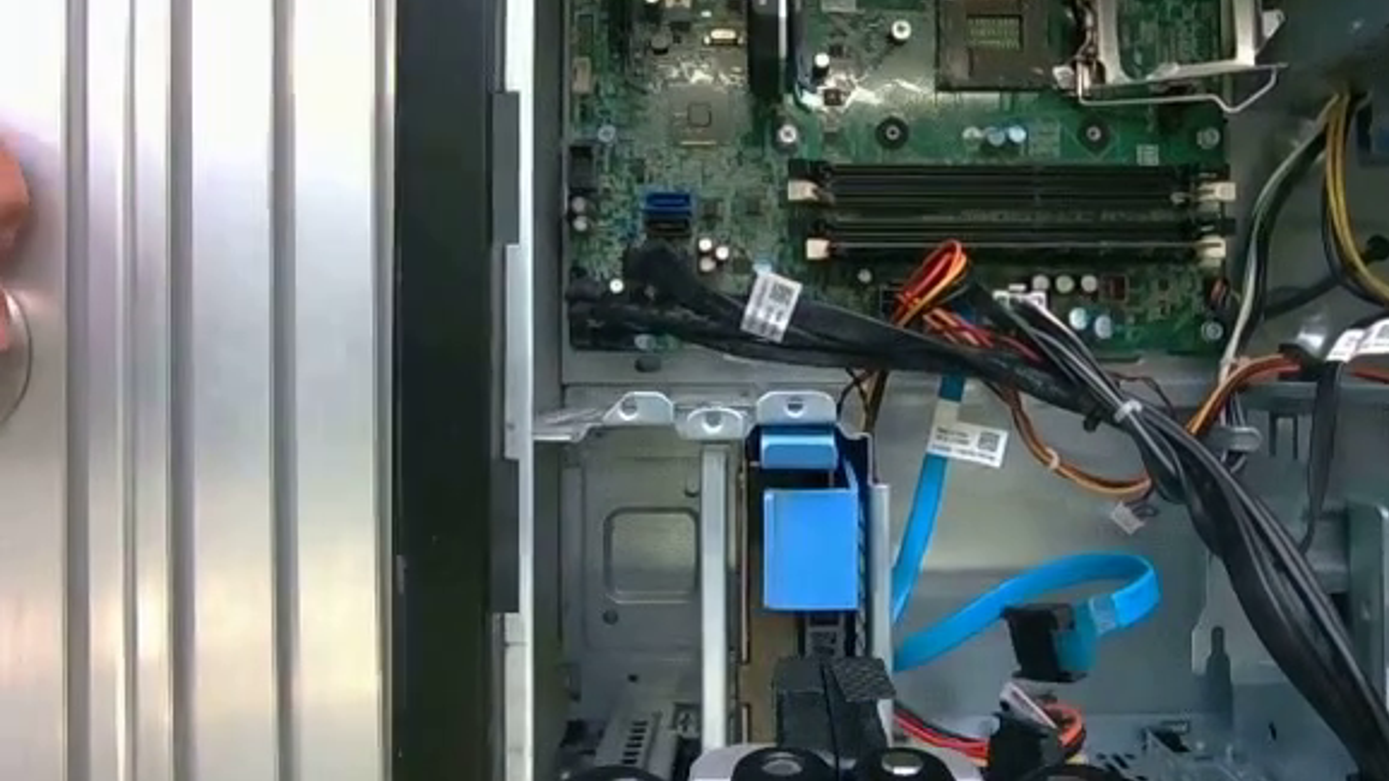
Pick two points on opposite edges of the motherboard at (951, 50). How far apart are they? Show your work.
Real span ≈ 24.2 cm
Endpoints: (571, 47), (1232, 53)
Span in the image = sqrt((1232 - 571)^2 + (53 - 47)^2) = 661 px
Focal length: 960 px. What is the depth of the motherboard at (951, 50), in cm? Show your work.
Depth = focal length * real span / span in the image = 960 * 24.2 / 661 = 35.1 cm
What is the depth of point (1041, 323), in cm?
31.0
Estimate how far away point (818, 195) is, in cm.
33.4
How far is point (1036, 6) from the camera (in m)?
0.353
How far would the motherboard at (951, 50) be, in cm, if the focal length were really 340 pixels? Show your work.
Depth = focal length * real span / span in the image = 340 * 24.2 / 661 = 12.4 cm
